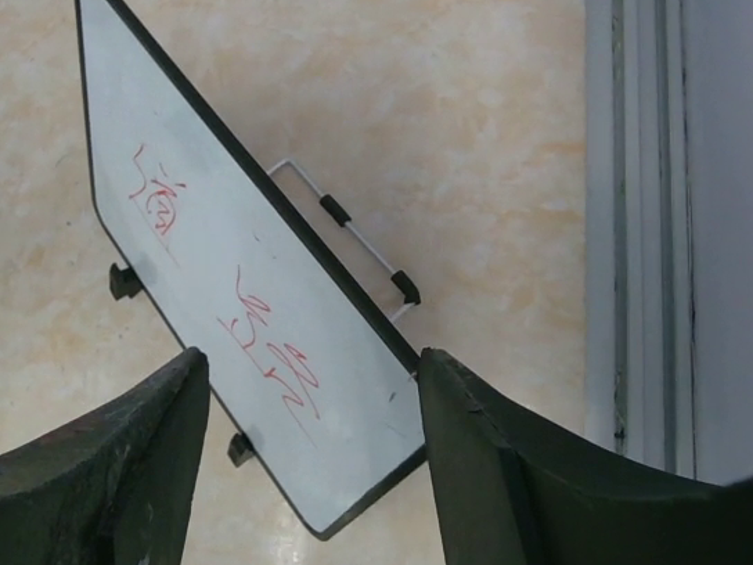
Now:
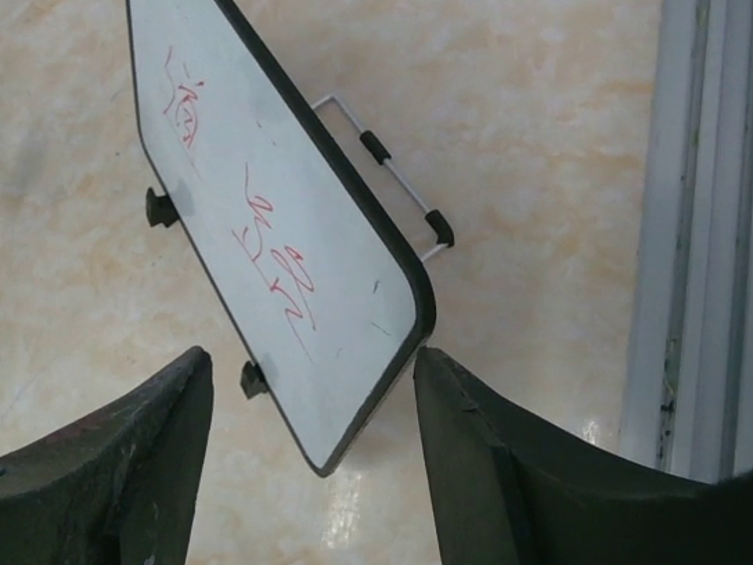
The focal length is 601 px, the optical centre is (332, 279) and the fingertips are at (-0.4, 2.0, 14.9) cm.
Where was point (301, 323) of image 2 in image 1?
[301, 410]
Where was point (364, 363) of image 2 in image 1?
[374, 455]
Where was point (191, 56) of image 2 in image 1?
[168, 155]
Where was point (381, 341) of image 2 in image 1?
[392, 440]
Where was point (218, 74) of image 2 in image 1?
[199, 176]
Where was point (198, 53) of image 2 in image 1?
[176, 154]
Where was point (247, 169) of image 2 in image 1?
[238, 269]
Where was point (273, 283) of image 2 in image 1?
[268, 371]
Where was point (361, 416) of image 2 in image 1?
[371, 496]
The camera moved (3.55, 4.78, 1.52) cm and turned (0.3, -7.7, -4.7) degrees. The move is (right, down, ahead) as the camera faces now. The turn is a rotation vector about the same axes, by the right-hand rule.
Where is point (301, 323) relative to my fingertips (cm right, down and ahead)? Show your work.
Match in image 1: (301, 410)
Lens distortion: small
Corrected for the turn = (301, 410) rotated by (-0.3, 7.7, 4.7) degrees = (371, 414)
Disparity in y = 414 - 323 = 91 px
Pixels from centre = 414 - 279 = 135 px
Depth = (focal length * move down - pixels from centre * move ahead) / disparity = (601 * 4.78 - 135 * 1.52) / 91 = (2872.78 - 205.2) / 91 = 2667.58 / 91 = 29.3 cm
Right of the camera = (x - centre x) * depth / focal length = (301 - 332) * 29.3 / 601 = -1.5 cm
Down from the camera = (y - centre y) * depth / focal length = (323 - 279) * 29.3 / 601 = 2.1 cm
From the fingertips = (right, down, depth) - fingertips = (-1.5, 2.1, 29.3) - (-0.4, 2.0, 14.9) = (-1.1, 0.1, 14.4) cm
Between the fingers? no
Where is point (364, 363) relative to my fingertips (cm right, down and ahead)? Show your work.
Match in image 1: (374, 455)
Lens distortion: small
Corrected for the turn = (374, 455) rotated by (-0.3, 7.7, 4.7) degrees = (441, 468)
Disparity in y = 468 - 363 = 105 px
Pixels from centre = 468 - 279 = 189 px
Depth = (focal length * move down - pixels from centre * move ahead) / disparity = (601 * 4.78 - 189 * 1.52) / 105 = (2872.78 - 287.28) / 105 = 2585.5 / 105 = 24.6 cm
Right of the camera = (x - centre x) * depth / focal length = (364 - 332) * 24.6 / 601 = 1.3 cm
Down from the camera = (y - centre y) * depth / focal length = (363 - 279) * 24.6 / 601 = 3.4 cm
From the fingertips = (right, down, depth) - fingertips = (1.3, 3.4, 24.6) - (-0.4, 2.0, 14.9) = (1.7, 1.4, 9.7) cm
Between the fingers? no
